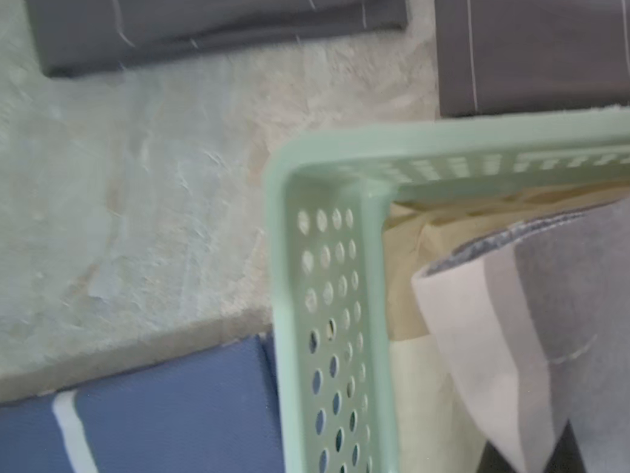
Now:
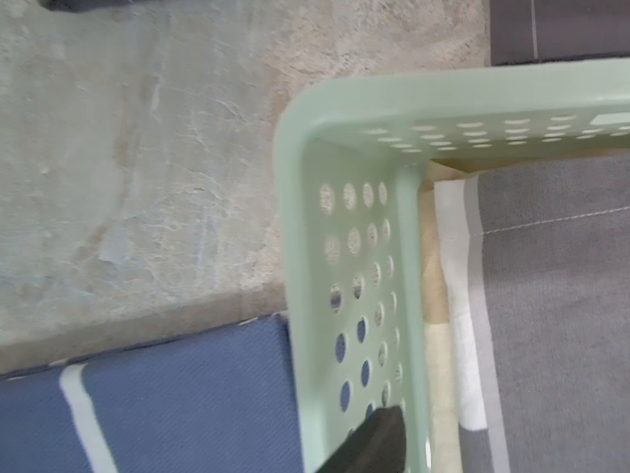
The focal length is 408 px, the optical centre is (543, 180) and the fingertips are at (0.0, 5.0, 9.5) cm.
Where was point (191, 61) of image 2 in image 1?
[178, 118]
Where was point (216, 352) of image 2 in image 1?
[200, 372]
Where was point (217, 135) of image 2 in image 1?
[201, 181]
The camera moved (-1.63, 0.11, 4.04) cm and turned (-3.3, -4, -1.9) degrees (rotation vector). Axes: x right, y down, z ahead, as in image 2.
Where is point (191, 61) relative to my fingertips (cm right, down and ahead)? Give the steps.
In image 1: (178, 118)
Lens distortion: small
Without the rotation = (178, 118) rotated by (3.3, 4, 1.9) degrees = (225, 87)
Shift in x = 225 - 191 = 34 px
Pixels from centre = 225 - 543 = -318 px
Depth = (focal length * move right - pixels from centre * move ahead) / shift = (408 * (-1.63) - (-318) * 4.04) / 34 = (-665.04 - (-1284.72)) / 34 = 619.68 / 34 = 18.2 cm
Right of the camera ≈ -15.8 cm
Down from the camera ≈ -5.0 cm
From the fingertips = (right, down, depth) - fingertips = (-15.8, -5.0, 18.2) - (0.0, 5.0, 9.5) = (-15.8, -10.0, 8.7) cm
If I closed now, would that point be between the fingertips? no
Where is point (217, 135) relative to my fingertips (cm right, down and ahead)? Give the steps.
In image 1: (201, 181)
Lens distortion: small
Without the rotation = (201, 181) rotated by (3.3, 4, 1.9) degrees = (247, 148)
Shift in x = 247 - 217 = 30 px
Pixels from centre = 247 - 543 = -296 px
Depth = (focal length * move right - pixels from centre * move ahead) / shift = (408 * (-1.63) - (-296) * 4.04) / 30 = (-665.04 - (-1195.84)) / 30 = 530.8 / 30 = 17.7 cm
Right of the camera ≈ -14.1 cm
Down from the camera ≈ -1.8 cm
From the fingertips = (right, down, depth) - fingertips = (-14.1, -1.8, 17.7) - (0.0, 5.0, 9.5) = (-14.1, -6.8, 8.2) cm
If I closed now, would that point be between the fingertips? no
